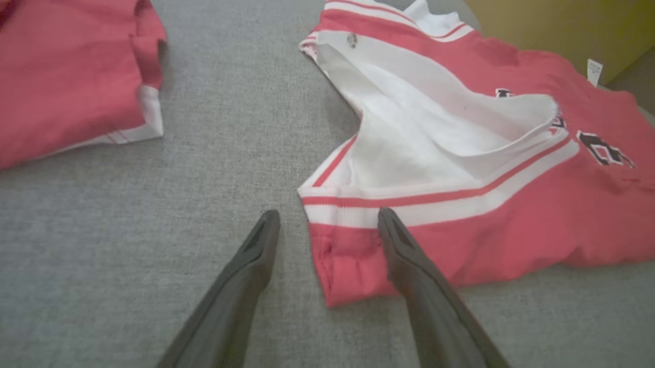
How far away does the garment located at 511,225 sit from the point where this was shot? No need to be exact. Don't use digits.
Twelve centimetres.
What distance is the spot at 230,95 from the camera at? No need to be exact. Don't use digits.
Thirteen centimetres.
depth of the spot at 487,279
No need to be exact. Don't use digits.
Eleven centimetres.
